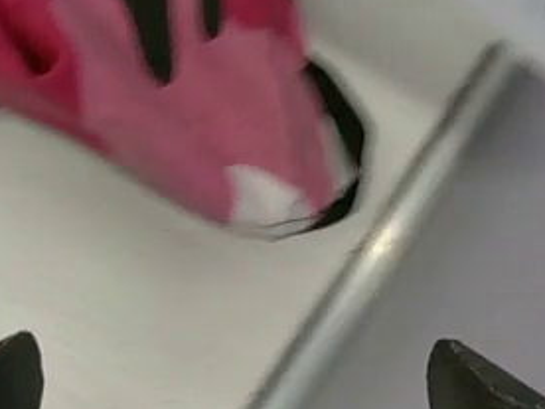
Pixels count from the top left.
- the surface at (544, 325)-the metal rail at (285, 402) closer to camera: the surface at (544, 325)
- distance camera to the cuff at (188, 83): 11.8 in
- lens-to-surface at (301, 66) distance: 12.8 in
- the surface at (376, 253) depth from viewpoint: 14.1 in
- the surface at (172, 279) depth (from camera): 12.9 in
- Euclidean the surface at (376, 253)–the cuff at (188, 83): 4.7 in
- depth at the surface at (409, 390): 12.4 in
